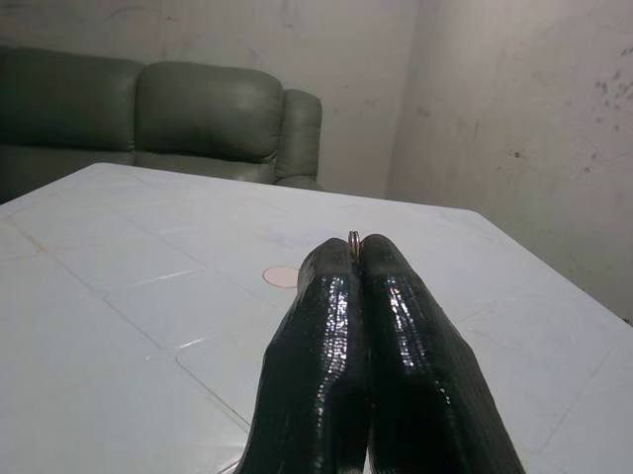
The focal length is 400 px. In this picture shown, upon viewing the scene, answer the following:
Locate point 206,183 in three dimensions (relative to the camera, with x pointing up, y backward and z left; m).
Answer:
(0.099, -0.849, 0.228)

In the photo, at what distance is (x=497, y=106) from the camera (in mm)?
989

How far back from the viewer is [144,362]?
29.9cm

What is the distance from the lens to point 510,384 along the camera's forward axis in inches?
13.00

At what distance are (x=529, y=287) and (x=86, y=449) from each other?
508 mm

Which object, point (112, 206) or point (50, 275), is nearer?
point (50, 275)

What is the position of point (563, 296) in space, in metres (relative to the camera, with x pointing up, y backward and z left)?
(-0.086, -0.505, -0.318)

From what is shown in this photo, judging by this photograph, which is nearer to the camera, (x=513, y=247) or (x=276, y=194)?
(x=513, y=247)

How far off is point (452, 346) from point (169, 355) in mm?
290

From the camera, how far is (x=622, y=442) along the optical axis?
284 mm

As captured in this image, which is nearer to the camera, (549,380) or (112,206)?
(549,380)

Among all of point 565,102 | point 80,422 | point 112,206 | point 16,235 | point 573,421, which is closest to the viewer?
point 80,422

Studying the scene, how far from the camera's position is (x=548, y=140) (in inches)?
31.93

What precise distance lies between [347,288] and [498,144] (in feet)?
3.349

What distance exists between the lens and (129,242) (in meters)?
0.486

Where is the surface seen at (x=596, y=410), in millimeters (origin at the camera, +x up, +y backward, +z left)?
(-143, -313, -224)

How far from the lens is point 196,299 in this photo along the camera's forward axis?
389 mm

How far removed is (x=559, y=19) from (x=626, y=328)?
2.192 feet

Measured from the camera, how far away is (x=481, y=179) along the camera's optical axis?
103.2 centimetres

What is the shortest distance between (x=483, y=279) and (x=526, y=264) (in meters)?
0.129

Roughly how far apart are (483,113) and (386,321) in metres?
1.125

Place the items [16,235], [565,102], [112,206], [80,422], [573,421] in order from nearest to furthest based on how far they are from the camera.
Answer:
[80,422]
[573,421]
[16,235]
[112,206]
[565,102]

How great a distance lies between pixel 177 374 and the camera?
29.3 centimetres
